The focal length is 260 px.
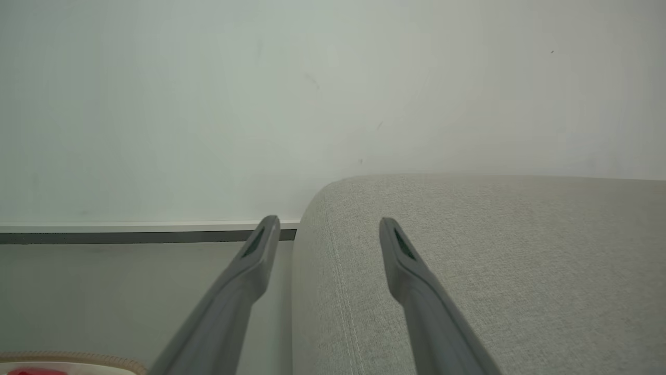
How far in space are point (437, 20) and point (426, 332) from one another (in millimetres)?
608

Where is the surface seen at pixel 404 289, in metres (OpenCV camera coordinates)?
(0.023, 0.026, 0.082)

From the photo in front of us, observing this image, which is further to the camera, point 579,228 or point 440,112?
point 440,112

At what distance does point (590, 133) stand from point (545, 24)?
37.1 cm

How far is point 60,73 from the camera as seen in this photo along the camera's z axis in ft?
1.465

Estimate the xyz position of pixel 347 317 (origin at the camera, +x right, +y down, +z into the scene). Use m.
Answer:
(0.013, 0.094, 0.218)

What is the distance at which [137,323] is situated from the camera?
50.8cm

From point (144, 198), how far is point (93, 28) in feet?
1.169

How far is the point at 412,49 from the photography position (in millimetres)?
513

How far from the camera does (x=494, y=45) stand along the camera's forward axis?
524 mm

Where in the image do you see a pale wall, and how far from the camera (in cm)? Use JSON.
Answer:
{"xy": [312, 104], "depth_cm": 54.8}

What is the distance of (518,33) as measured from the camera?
1.692 feet

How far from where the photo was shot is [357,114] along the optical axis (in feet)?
1.886

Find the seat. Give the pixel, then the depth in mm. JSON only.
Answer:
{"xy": [495, 260], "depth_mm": 236}

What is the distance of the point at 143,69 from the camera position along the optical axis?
1.531ft

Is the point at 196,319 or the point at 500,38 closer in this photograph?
the point at 196,319

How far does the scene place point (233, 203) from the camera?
66.4 cm

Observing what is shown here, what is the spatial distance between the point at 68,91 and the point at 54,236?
0.406m

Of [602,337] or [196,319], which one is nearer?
[196,319]
